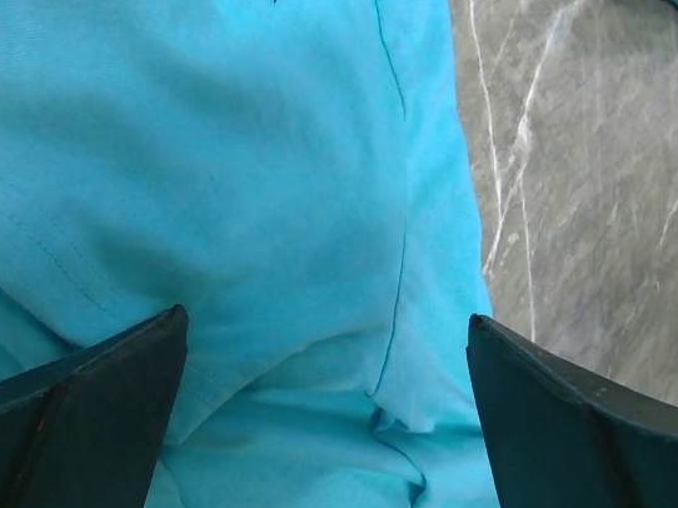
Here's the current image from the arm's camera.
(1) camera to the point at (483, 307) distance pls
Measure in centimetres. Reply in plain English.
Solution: The point at (483, 307) lies at roughly 22.6 cm from the camera.
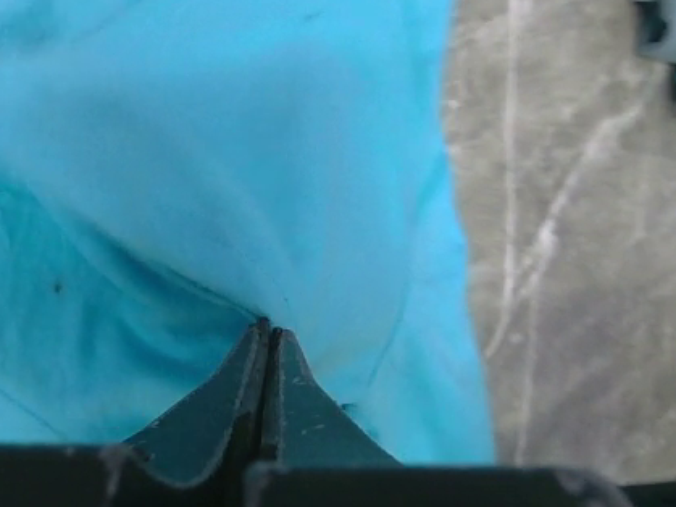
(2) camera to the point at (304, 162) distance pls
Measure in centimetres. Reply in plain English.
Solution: The point at (304, 162) lies at roughly 23.8 cm from the camera.
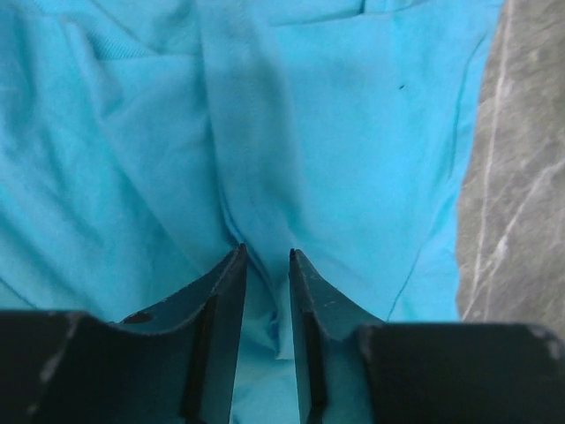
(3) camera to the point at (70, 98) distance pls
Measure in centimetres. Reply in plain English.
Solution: The point at (70, 98) lies at roughly 12.6 cm from the camera.
